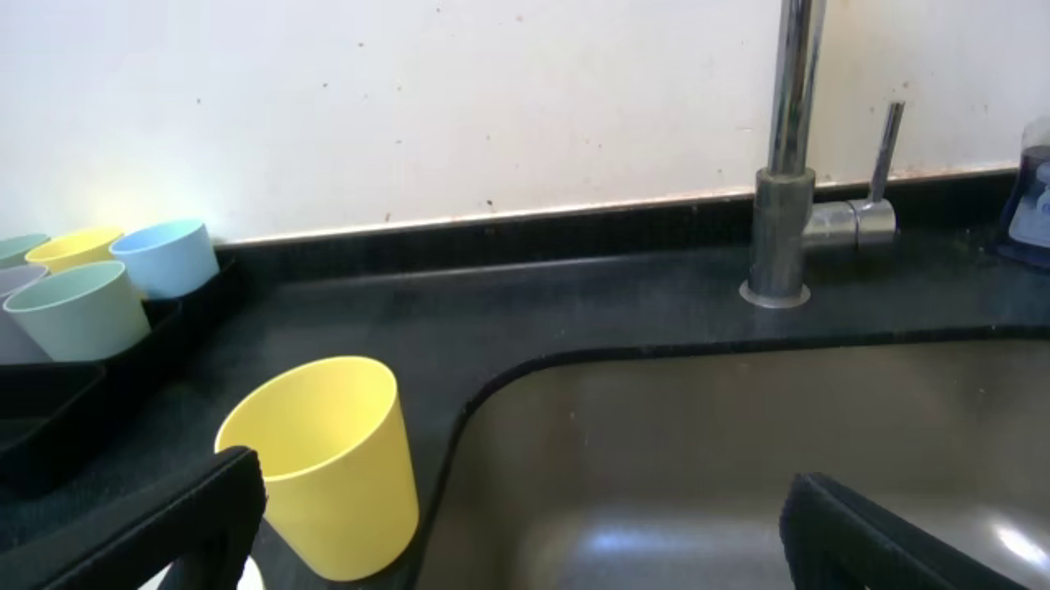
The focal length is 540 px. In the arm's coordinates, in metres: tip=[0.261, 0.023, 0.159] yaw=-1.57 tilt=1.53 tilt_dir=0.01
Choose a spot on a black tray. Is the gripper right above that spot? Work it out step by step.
Black tray: at (71, 402)
Where the gripper would land: below the picture
Error right in the picture ≈ -0.317 m
Error up in the picture ≈ 0.188 m
Picture right, in the arm's axes = (cos(yaw), sin(yaw)) = (cos(-1.57), sin(-1.57)) = (0.001, -1.000)
Picture up, in the arm's axes = (-sin(yaw), cos(yaw)) = (1.000, 0.001)
Move = error right × picture right + error up × picture up = -0.317 × (0.001, -1.000) + 0.188 × (1.000, 0.001) = (0.188, 0.317) m
Target = tip + move = (0.261, 0.023) + (0.188, 0.317) = (0.449, 0.340) m
Length of the move = √(0.188² + 0.317²) = 0.369 m
Lined up (within 0.02 m)? 0.369 ≥ 0.02, so no
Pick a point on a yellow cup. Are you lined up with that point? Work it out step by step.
Yellow cup: at (319, 420)
Where the gripper would land: below the picture
Error right in the picture ≈ -0.123 m
Error up in the picture ≈ 0.131 m
Picture right, in the arm's axes = (cos(yaw), sin(yaw)) = (cos(-1.57), sin(-1.57)) = (0.001, -1.000)
Picture up, in the arm's axes = (-sin(yaw), cos(yaw)) = (1.000, 0.001)
Move = error right × picture right + error up × picture up = -0.123 × (0.001, -1.000) + 0.131 × (1.000, 0.001) = (0.131, 0.123) m
Target = tip + move = (0.261, 0.023) + (0.131, 0.123) = (0.392, 0.146) m
Length of the move = √(0.131² + 0.123²) = 0.180 m
Lined up (within 0.02 m)? 0.180 ≥ 0.02, so no
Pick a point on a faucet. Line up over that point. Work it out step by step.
Faucet: at (796, 226)
Where the gripper would land: below the picture
Error right in the picture ≈ 0.168 m
Error up in the picture ≈ 0.283 m
Picture right, in the arm's axes = (cos(yaw), sin(yaw)) = (cos(-1.57), sin(-1.57)) = (0.001, -1.000)
Picture up, in the arm's axes = (-sin(yaw), cos(yaw)) = (1.000, 0.001)
Move = error right × picture right + error up × picture up = 0.168 × (0.001, -1.000) + 0.283 × (1.000, 0.001) = (0.283, -0.168) m
Target = tip + move = (0.261, 0.023) + (0.283, -0.168) = (0.544, -0.145) m
Length of the move = √(0.283² + (-0.168)²) = 0.329 m
Lined up before the move (within 0.02 m)? 0.329 ≥ 0.02, so no
